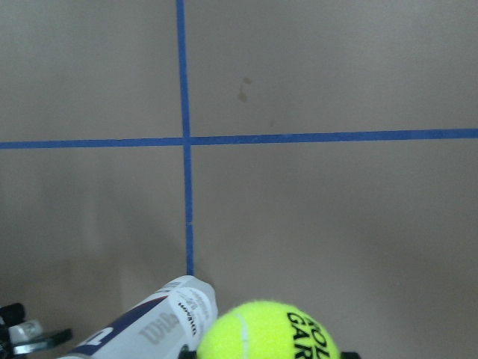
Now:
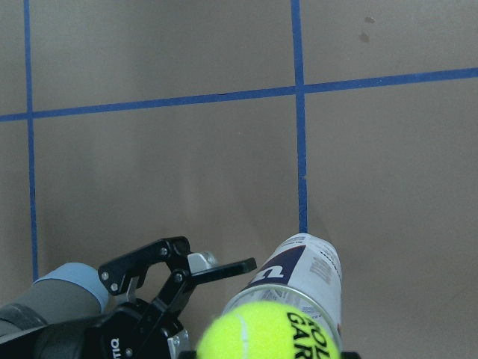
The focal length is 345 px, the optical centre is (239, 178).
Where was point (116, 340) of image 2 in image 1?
out of view
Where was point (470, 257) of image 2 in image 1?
[327, 301]
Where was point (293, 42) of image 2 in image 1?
[181, 96]
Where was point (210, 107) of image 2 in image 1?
[108, 152]
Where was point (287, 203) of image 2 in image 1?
[176, 245]
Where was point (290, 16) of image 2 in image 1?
[178, 71]
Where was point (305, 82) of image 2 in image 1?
[191, 134]
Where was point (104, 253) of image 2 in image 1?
[15, 283]
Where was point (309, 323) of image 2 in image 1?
out of view
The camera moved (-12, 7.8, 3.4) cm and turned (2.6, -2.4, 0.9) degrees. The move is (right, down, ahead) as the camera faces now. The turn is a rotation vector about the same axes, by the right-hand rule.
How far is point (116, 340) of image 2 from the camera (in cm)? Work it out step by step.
In image 1: out of view, so can't triangulate
Estimated depth: about 21.2 cm
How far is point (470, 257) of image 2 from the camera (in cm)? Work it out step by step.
In image 1: (327, 301)
Lens distortion: small
Corrected for the turn = (327, 301) rotated by (-2.6, 2.4, -0.9) degrees = (346, 319)
Shift in x = 346 - 470 = -124 px
Pixels from centre = 346 - 239 = 107 px
Depth = (focal length * move right - pixels from centre * move ahead) / shift = (345 * (-12) - 107 * 3.4) / (-124) = (-4140 - 363.8) / (-124) = -4503.8 / (-124) = 36.3 cm
